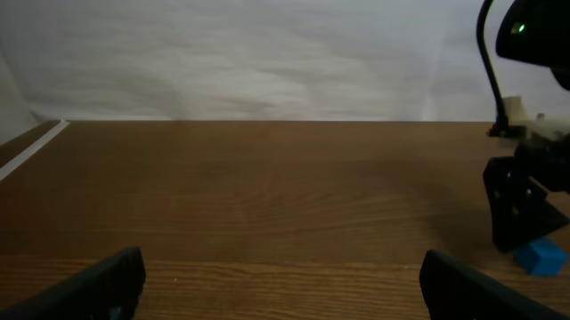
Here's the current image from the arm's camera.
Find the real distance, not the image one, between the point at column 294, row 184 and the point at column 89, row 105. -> 0.510 meters
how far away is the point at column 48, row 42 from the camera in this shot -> 0.565 meters
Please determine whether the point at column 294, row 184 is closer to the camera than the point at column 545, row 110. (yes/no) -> yes
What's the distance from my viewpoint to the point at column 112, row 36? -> 0.555 meters
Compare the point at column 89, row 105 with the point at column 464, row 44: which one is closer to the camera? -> the point at column 464, row 44
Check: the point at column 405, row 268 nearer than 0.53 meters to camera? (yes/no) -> yes
